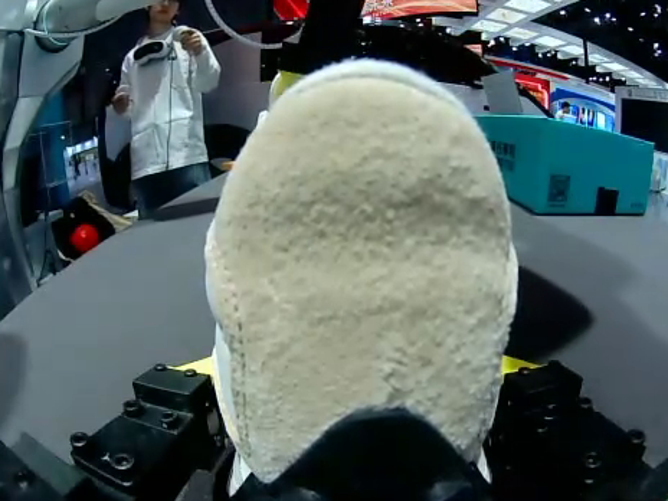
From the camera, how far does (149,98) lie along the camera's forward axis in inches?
42.54

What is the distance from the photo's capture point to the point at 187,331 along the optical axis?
179 millimetres

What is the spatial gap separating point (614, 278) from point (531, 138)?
0.248 meters

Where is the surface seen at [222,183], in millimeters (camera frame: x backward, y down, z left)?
(-660, -152, 259)

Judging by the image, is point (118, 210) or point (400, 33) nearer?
point (400, 33)

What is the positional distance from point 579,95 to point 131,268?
694.2 cm

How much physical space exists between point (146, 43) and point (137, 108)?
33.2cm

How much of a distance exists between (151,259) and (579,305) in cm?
39.3

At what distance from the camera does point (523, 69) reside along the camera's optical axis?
425.1cm

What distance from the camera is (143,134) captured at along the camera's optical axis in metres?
1.113

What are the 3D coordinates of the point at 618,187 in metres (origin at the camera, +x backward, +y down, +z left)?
(-0.327, -0.100, -0.459)

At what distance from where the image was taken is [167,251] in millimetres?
308

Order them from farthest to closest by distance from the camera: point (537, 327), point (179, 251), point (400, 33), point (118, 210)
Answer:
point (118, 210) → point (400, 33) → point (179, 251) → point (537, 327)

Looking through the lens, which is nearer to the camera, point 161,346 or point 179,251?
point 161,346

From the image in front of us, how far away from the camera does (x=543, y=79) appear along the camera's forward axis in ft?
13.731

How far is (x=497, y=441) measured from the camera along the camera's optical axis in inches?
2.50

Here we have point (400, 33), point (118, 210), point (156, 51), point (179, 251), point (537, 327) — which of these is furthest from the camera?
point (118, 210)

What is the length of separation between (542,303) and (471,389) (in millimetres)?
175

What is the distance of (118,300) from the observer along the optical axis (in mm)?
213

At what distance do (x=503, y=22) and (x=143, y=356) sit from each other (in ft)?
21.607

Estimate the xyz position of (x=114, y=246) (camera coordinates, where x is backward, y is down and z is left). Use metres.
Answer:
(-0.328, -0.003, 0.291)

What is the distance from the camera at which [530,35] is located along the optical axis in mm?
3859

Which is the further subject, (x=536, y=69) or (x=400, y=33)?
(x=536, y=69)
